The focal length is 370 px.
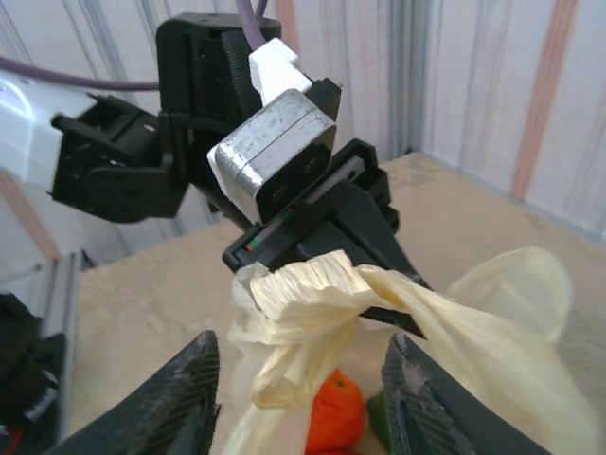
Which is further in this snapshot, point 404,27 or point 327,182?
point 404,27

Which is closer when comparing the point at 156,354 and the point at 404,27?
the point at 156,354

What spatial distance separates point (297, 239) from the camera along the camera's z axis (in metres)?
0.175

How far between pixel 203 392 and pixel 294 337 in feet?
0.150

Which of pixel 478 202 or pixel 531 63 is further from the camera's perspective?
pixel 478 202

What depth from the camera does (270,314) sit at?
118 millimetres

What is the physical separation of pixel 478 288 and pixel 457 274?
0.348 meters

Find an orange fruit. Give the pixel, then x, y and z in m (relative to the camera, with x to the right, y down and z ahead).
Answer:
[336, 417], at (0.031, 0.166, 0.320)

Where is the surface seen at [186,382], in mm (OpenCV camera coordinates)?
(-24, 32, 76)

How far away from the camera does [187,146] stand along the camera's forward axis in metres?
0.233

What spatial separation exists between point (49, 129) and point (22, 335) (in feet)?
0.915

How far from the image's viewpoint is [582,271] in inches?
19.21

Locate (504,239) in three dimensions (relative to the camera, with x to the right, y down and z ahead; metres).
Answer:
(0.308, 0.021, 0.561)

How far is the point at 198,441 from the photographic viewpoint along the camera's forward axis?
8.5cm

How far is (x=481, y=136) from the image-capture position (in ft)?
2.285

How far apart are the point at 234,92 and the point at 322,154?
8.8cm

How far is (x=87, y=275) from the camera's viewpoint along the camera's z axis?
0.631 metres

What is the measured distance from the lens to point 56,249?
681 mm
